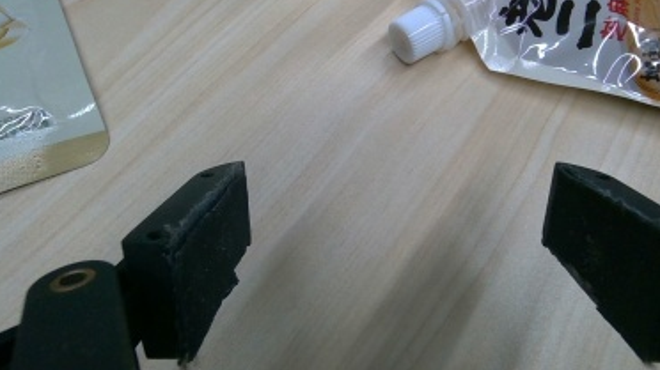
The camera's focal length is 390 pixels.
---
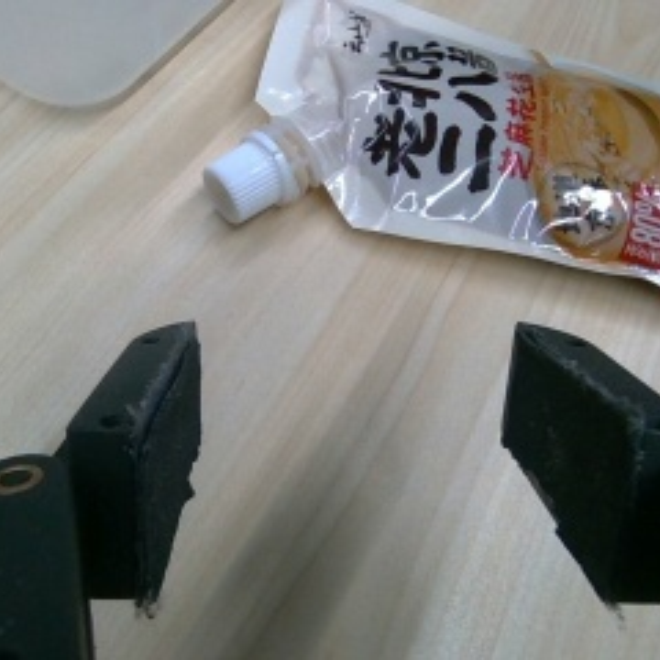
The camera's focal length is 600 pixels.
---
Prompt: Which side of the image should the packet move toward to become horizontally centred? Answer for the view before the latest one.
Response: right

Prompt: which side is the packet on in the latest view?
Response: right

